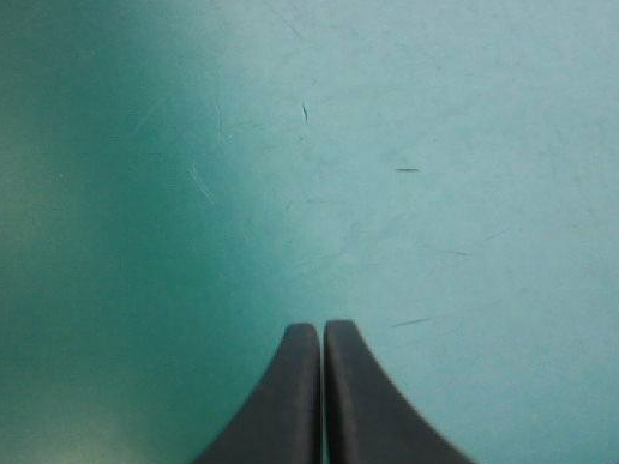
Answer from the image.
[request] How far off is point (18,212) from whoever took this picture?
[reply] 229 mm.
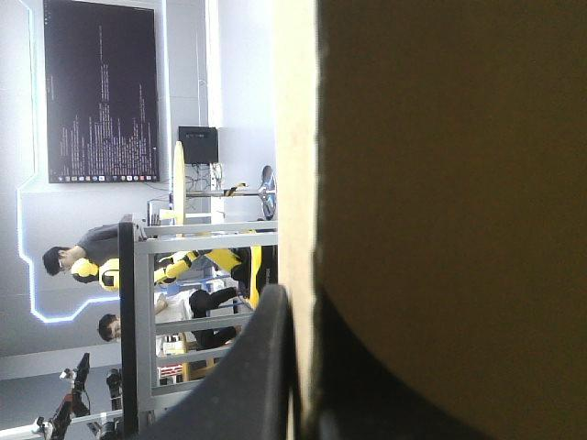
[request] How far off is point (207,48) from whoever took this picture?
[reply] 5626 mm.
